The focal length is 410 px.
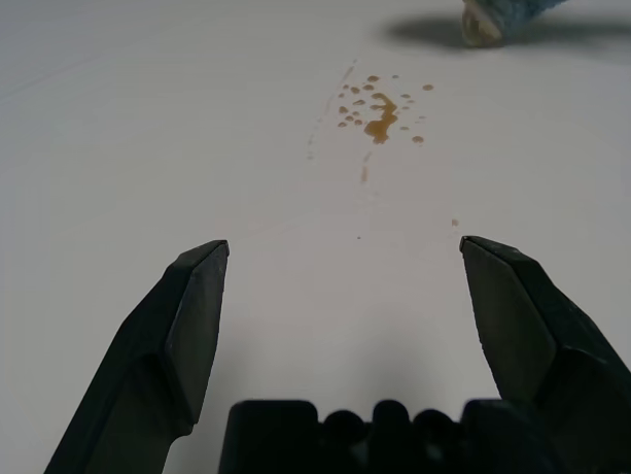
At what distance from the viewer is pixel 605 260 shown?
0.227m

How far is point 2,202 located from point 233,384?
21.3cm

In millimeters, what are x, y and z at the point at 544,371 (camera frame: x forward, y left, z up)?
(78, -45, -26)

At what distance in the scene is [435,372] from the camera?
7.31 inches

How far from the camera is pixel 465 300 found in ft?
0.695

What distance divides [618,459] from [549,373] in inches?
0.63

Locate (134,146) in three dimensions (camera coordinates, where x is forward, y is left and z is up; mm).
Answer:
(312, 140, 70)

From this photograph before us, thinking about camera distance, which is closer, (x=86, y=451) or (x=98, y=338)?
(x=86, y=451)

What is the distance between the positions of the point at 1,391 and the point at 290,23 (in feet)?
1.484

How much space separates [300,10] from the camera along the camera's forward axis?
503mm

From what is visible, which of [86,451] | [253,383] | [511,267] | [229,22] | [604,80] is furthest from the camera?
[229,22]

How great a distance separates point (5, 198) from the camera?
0.895ft

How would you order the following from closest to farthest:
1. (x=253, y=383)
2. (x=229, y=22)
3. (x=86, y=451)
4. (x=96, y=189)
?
(x=86, y=451)
(x=253, y=383)
(x=96, y=189)
(x=229, y=22)

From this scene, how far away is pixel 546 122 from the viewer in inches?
12.66

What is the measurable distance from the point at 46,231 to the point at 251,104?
0.187 metres

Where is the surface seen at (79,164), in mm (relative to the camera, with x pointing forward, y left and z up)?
(298, 174, 54)

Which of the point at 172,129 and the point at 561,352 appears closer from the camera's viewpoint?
the point at 561,352

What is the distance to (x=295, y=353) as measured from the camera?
194 mm

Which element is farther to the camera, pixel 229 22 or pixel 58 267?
pixel 229 22

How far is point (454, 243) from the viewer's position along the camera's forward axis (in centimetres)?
23.9

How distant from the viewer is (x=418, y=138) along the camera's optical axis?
311 millimetres

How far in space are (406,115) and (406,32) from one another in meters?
0.176

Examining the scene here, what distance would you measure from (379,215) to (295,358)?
10.7 centimetres
